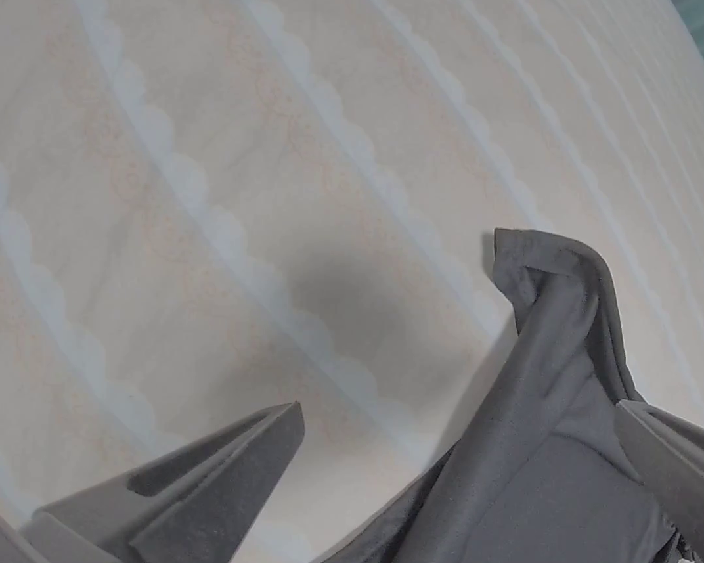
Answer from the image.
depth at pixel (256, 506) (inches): 3
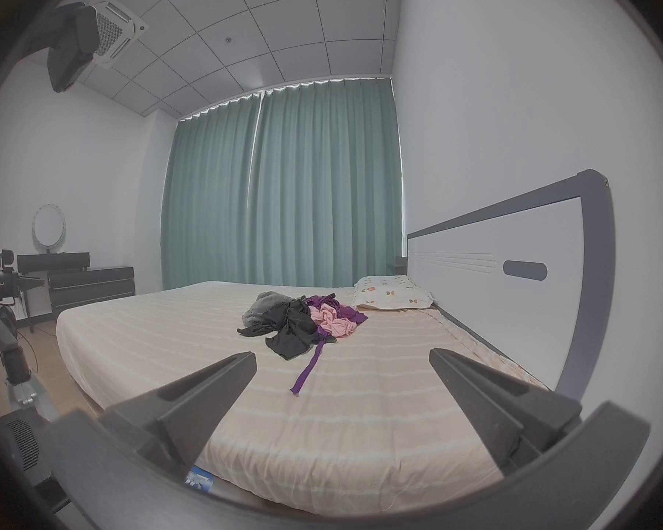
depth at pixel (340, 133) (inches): 73
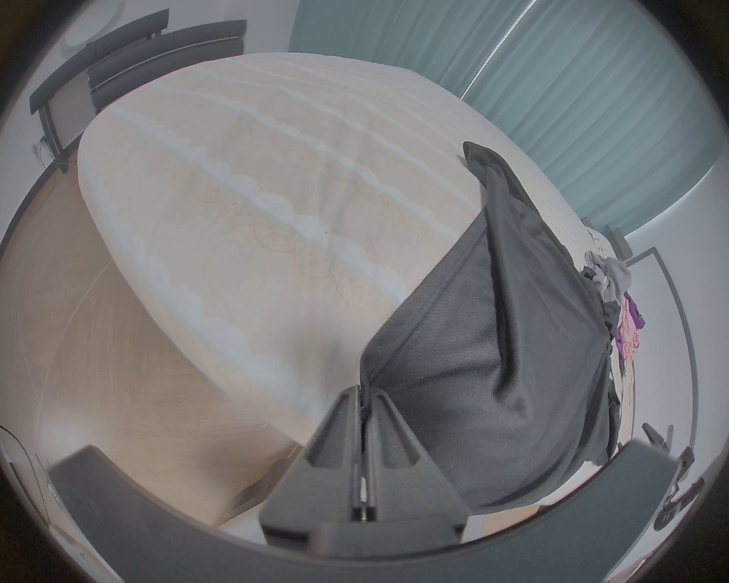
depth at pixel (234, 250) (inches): 4
